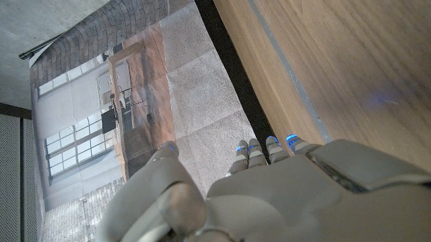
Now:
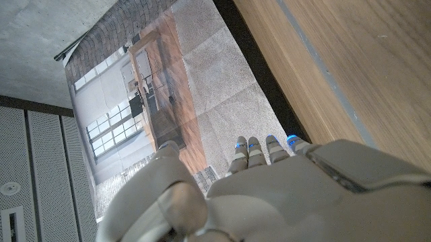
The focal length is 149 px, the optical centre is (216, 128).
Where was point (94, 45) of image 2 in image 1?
[70, 48]
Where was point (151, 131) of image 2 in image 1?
[122, 151]
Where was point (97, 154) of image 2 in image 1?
[53, 173]
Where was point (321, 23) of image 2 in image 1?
[314, 68]
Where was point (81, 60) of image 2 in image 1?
[52, 62]
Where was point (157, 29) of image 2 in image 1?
[142, 41]
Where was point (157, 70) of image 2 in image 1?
[137, 85]
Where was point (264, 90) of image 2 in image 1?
[250, 119]
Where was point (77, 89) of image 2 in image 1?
[42, 93]
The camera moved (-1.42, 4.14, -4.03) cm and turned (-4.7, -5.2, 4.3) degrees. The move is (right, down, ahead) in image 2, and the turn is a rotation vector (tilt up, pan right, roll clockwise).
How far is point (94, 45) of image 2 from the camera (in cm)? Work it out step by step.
Match in image 1: (70, 48)
Lens distortion: small, but non-square pixels can throw off triangulation
Depth ≈ 74.8 cm
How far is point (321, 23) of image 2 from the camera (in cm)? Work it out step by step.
Match in image 1: (314, 68)
Lens distortion: small, but non-square pixels can throw off triangulation
Depth ≈ 20.5 cm
